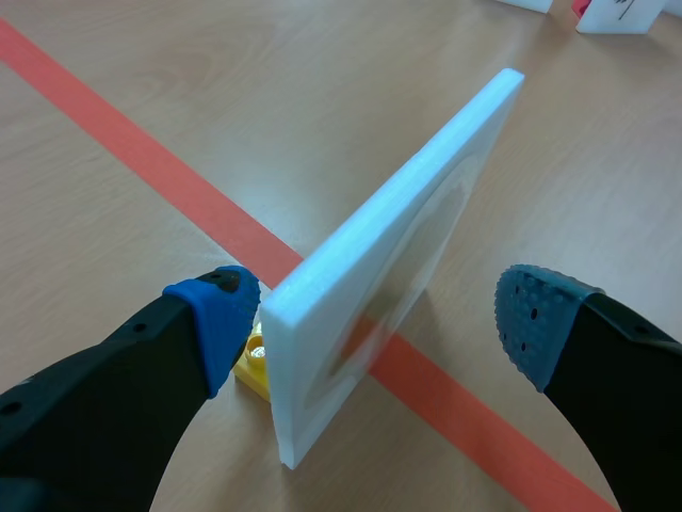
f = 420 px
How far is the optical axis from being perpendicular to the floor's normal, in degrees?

57

